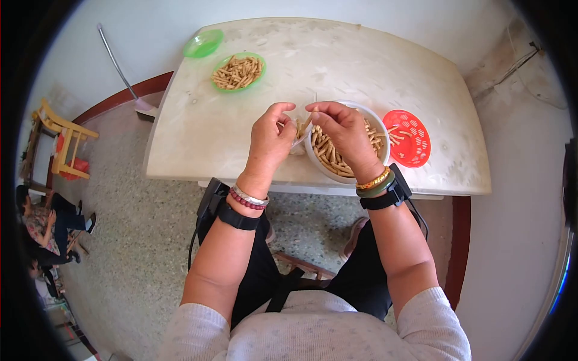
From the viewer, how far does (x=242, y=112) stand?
0.470 m

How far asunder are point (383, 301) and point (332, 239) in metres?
0.521

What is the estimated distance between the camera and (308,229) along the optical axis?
0.858 m

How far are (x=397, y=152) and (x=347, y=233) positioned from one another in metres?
0.505

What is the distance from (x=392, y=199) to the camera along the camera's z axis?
0.852 feet

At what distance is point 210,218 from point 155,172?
0.331m

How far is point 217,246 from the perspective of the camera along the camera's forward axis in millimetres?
252

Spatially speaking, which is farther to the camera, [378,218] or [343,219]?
[343,219]

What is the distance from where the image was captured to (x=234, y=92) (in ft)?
1.551

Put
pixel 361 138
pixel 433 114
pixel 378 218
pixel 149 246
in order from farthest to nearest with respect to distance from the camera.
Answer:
pixel 149 246
pixel 433 114
pixel 378 218
pixel 361 138

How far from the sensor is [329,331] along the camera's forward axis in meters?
0.206

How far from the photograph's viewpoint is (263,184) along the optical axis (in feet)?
0.851

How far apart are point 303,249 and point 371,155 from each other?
26.88 inches

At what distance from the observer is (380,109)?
1.563ft

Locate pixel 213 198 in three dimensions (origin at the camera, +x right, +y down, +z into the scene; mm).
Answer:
(-130, 20, 270)

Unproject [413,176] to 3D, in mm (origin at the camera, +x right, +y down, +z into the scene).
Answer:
(331, -24, 449)

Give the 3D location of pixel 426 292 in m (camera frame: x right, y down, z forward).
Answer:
(0.198, 0.163, 0.192)

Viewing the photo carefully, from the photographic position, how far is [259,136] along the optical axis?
251 millimetres

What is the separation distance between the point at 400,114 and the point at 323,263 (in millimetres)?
720

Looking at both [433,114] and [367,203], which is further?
[433,114]

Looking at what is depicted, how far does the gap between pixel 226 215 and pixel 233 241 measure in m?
0.042

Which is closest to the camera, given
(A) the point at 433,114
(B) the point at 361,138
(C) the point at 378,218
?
(B) the point at 361,138

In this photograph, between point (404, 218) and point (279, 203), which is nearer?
point (404, 218)
